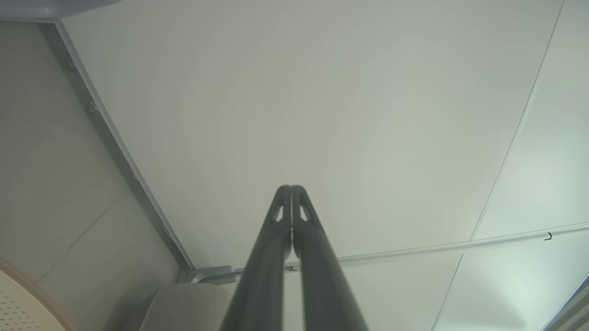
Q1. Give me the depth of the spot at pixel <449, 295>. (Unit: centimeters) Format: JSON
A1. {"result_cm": 104.8}

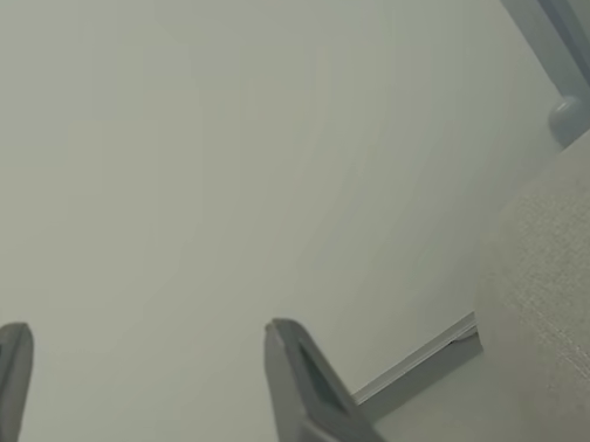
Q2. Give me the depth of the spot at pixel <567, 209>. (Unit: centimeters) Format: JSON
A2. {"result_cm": 41.3}

